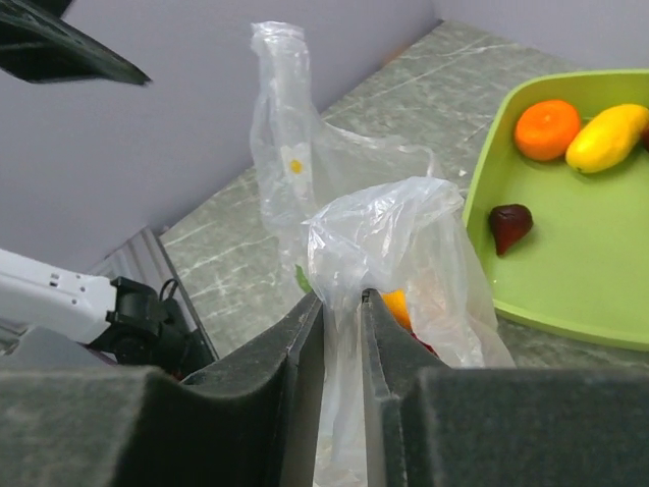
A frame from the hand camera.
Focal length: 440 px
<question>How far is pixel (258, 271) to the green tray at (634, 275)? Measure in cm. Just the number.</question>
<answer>49.4</answer>
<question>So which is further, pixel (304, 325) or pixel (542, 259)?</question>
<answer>pixel (542, 259)</answer>
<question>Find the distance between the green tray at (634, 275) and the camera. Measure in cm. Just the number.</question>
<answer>45.9</answer>
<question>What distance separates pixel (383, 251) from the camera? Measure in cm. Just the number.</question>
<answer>15.2</answer>
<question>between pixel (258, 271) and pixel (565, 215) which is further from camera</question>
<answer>pixel (258, 271)</answer>
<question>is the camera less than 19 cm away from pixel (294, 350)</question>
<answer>Yes</answer>
